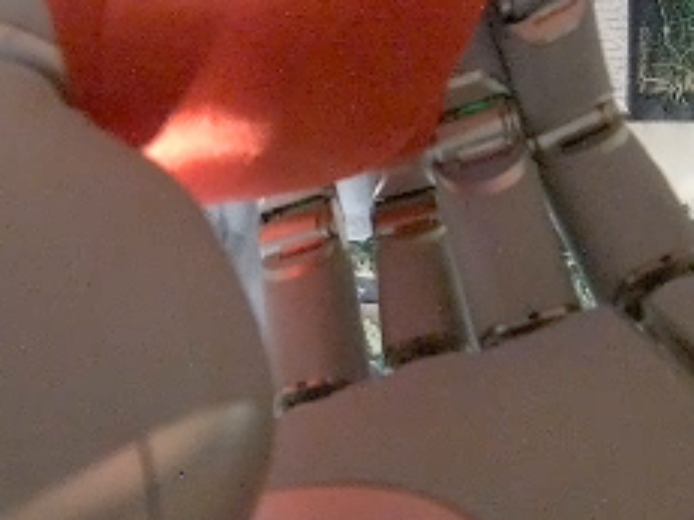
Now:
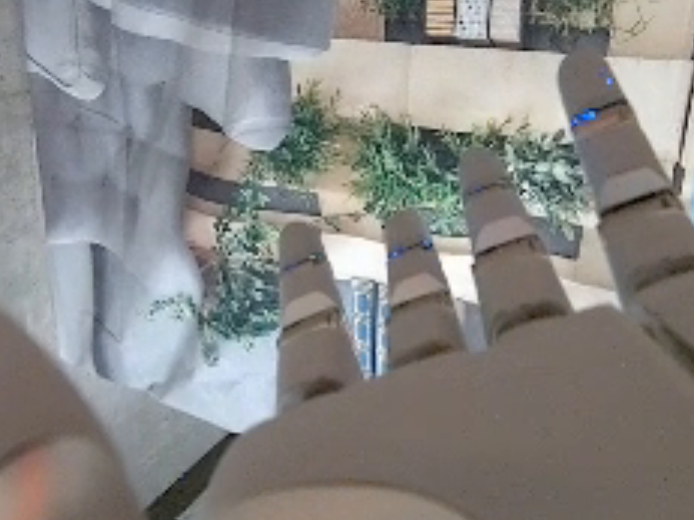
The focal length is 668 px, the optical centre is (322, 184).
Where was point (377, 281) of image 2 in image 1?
hidden
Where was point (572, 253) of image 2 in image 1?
out of view
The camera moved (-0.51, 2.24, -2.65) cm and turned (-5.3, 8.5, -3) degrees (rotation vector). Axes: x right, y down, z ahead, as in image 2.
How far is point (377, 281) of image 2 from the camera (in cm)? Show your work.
In image 1: hidden, so can't triangulate
Depth ≈ 76.8 cm
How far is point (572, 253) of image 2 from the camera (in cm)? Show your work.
In image 1: out of view, so can't triangulate
Depth ≈ 65.9 cm
